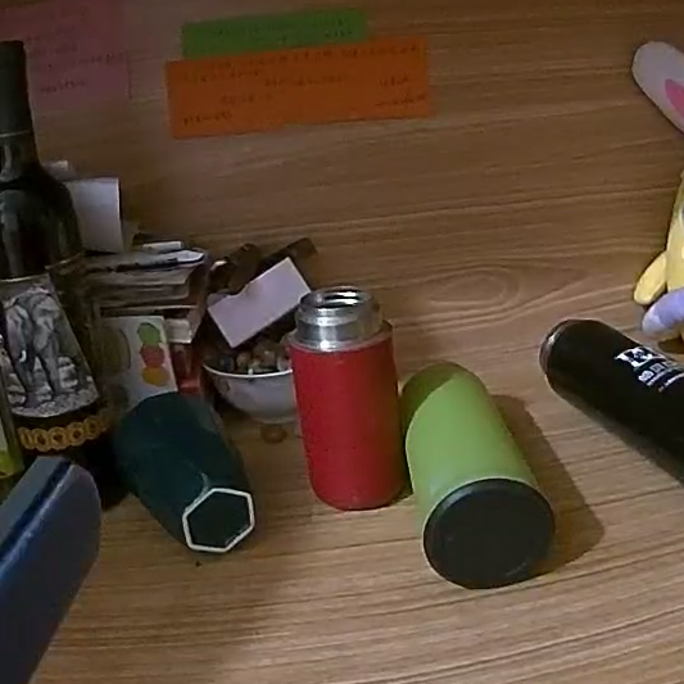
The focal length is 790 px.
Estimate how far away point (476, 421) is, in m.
0.441
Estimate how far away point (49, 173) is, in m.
0.443
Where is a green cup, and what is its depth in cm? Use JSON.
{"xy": [475, 495], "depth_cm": 36.5}
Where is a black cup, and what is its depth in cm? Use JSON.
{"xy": [667, 412], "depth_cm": 44.8}
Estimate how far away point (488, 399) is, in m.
0.479
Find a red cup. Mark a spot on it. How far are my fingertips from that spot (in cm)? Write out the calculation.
Where the fingertips would meet: pixel (427, 446), depth ~ 13.1 cm
Red cup: pixel (347, 418), depth ~ 44.5 cm
Forward = object depth - fingertip depth = 44.5 - 13.1 = 31.4 cm
Right of the fingertips ~ -4.7 cm
Down from the fingertips ~ 6.8 cm
Distance = sqrt(forward**2 + right**2 + down**2) = sqrt(31.4**2 + (-4.7)**2 + 6.8**2) = 32.5 cm
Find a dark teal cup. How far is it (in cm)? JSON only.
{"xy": [182, 476], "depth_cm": 40.9}
